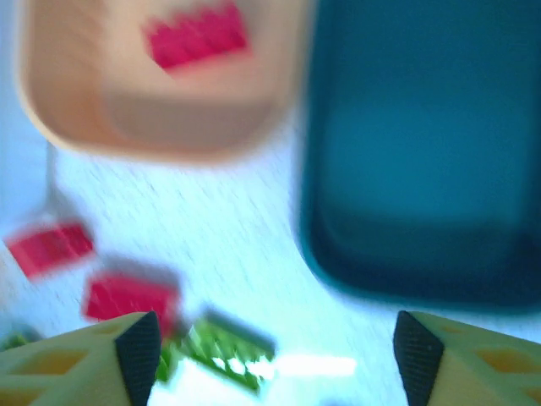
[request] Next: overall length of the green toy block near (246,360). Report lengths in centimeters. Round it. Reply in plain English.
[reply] I'd say 7 centimeters.
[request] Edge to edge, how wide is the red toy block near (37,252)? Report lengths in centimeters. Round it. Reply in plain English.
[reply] 3 centimeters or so.
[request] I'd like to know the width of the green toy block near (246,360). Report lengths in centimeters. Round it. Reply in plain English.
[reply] Probably around 3 centimeters.
